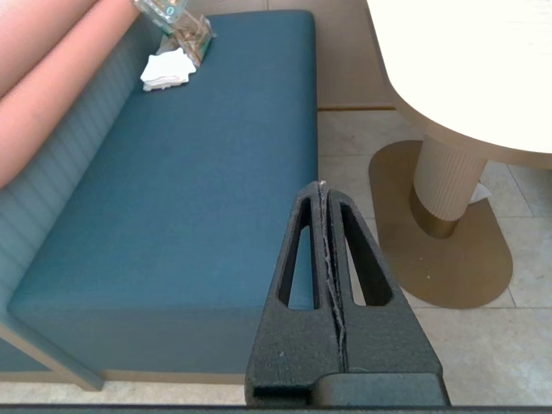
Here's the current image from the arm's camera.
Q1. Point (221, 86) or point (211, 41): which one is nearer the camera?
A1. point (221, 86)

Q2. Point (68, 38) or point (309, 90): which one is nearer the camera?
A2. point (68, 38)

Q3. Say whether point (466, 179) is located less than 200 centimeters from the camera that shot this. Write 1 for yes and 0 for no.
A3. 1

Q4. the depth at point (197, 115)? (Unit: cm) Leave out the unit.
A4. 89.8

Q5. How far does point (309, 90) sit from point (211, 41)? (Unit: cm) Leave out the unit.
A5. 42.7

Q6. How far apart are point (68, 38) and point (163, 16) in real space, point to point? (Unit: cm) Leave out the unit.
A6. 35.9

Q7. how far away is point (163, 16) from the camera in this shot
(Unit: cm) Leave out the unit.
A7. 100.8

